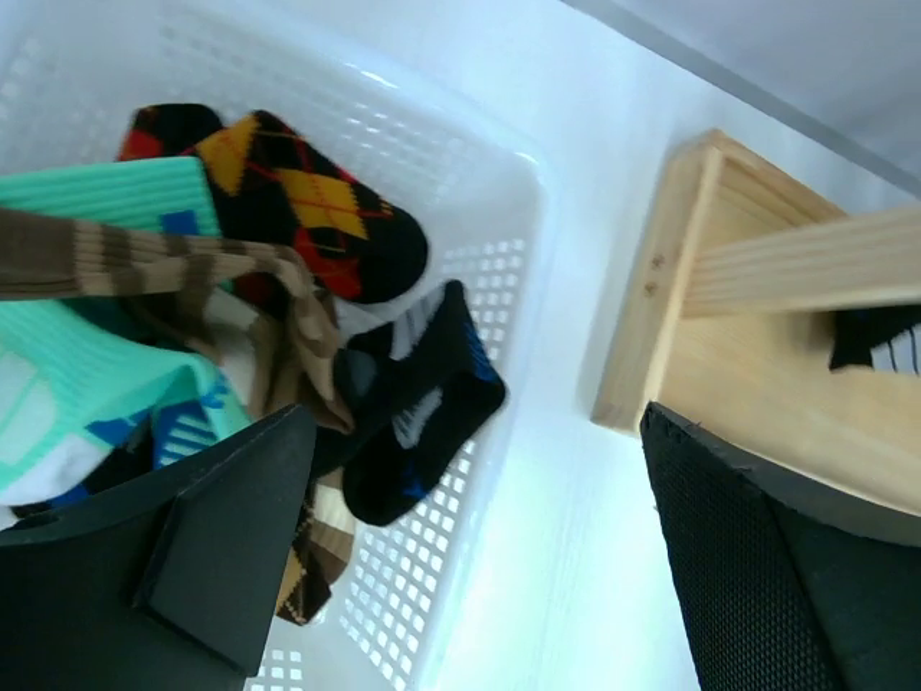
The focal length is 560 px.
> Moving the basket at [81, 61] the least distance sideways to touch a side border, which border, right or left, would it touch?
Left
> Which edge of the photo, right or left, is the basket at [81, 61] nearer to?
Left
